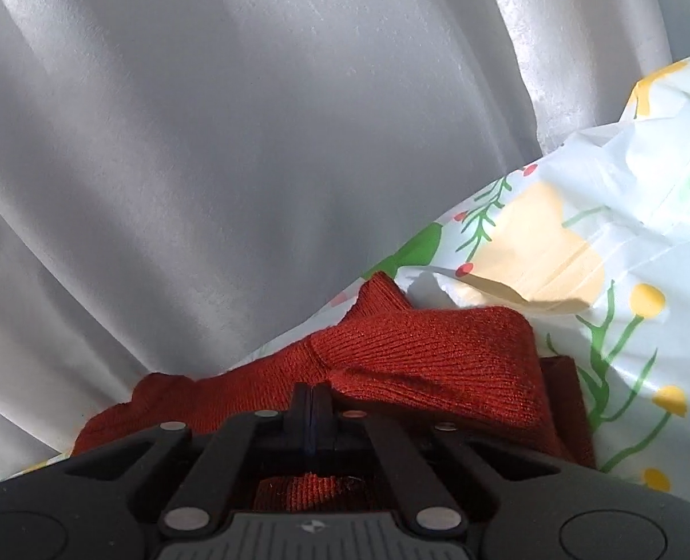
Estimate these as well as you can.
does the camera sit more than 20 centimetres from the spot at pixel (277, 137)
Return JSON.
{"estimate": true}
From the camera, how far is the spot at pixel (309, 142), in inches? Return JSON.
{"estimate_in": 10.7}
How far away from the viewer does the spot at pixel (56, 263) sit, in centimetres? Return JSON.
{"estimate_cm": 27.8}
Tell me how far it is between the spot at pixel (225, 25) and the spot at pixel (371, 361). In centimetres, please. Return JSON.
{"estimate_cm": 21.5}
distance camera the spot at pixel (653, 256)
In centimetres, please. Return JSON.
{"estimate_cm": 13.8}
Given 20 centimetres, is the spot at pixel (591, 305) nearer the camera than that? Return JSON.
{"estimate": true}
